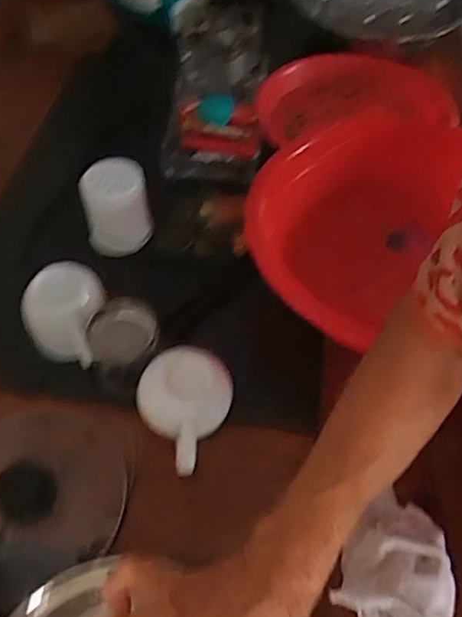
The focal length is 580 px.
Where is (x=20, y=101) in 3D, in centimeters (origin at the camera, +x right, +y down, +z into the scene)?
(-33.6, -33.0, 93.0)

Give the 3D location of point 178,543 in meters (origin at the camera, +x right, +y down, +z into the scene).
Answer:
(-0.043, 0.194, 0.478)

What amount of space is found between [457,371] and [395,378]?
0.173ft

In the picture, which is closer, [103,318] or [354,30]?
[103,318]

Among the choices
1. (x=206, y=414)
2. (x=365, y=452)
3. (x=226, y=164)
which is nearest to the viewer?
(x=365, y=452)

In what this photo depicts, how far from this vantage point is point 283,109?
0.788 metres

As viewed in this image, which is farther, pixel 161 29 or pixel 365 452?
pixel 161 29

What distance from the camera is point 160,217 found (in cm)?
65.9

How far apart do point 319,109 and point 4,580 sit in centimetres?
69.4

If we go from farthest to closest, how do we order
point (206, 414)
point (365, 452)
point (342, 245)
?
point (342, 245) > point (206, 414) > point (365, 452)

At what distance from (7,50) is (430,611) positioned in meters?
1.057

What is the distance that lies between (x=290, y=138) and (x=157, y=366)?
41.3cm

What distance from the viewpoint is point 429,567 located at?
1.363 feet

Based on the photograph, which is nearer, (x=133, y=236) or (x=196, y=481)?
(x=196, y=481)

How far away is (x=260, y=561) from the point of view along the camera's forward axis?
0.312m

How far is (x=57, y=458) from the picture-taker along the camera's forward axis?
49.2 cm

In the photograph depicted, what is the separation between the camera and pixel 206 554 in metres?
0.482

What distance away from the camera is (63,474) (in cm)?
48.1

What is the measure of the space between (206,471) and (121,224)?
0.276 m

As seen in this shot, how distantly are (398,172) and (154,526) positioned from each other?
454 mm

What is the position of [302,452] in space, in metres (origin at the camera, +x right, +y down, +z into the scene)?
(0.064, 0.127, 0.511)

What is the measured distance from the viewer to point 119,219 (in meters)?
0.610

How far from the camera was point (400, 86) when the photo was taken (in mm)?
811
